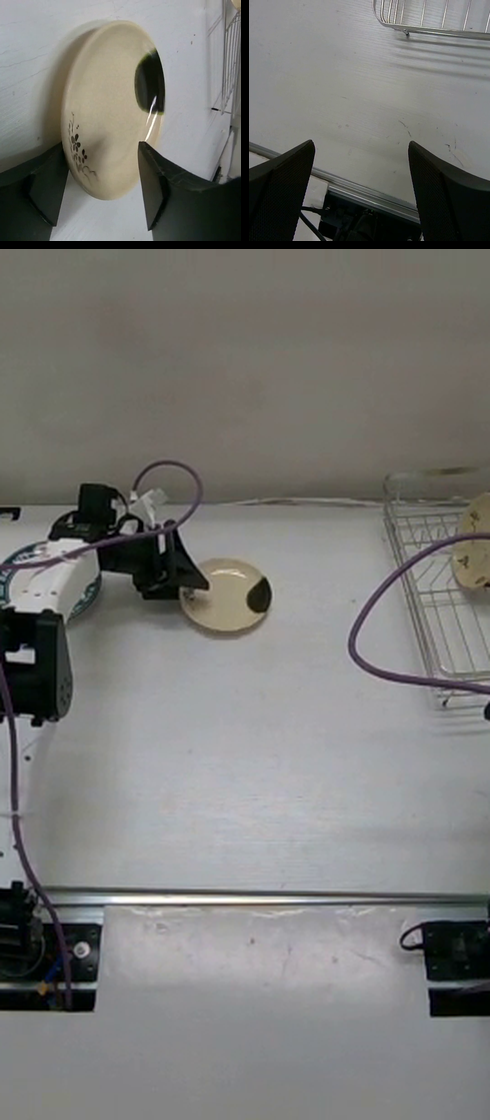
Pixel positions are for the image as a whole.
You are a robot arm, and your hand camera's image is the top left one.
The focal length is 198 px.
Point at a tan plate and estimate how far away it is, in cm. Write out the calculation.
Pixel: (109, 100)
Endpoints: (89, 194), (134, 23)
Span in the image = √((134 - 89)² + (194 - 23)²) = 177 px
Physical span ≈ 14.1 cm
Depth = focal length × physical span / span in the image = 198 × 14.1 / 177 = 15.8 cm
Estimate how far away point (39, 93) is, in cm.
12.7
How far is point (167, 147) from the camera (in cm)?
30.8
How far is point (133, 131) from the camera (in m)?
0.21
